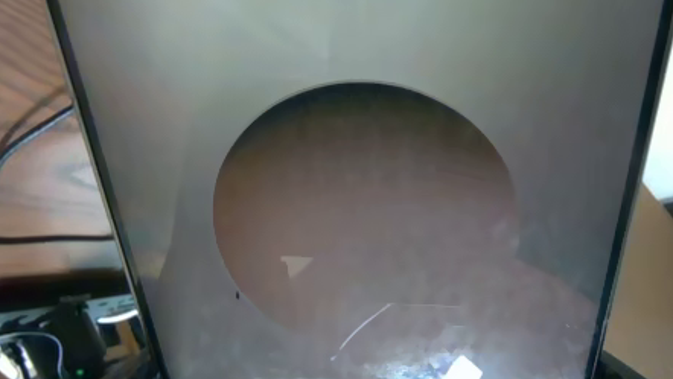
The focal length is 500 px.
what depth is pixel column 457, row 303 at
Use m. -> Pixel column 457, row 303 sits about 0.077 m away.
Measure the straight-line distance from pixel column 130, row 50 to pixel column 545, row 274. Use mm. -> Approximately 66 mm.
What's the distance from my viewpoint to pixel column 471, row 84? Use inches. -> It's roughly 2.5 in from the lens.
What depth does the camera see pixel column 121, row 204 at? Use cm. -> Around 7.6 cm.
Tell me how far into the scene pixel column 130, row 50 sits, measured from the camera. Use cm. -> It's about 6.6 cm away.
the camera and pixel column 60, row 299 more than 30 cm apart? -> yes
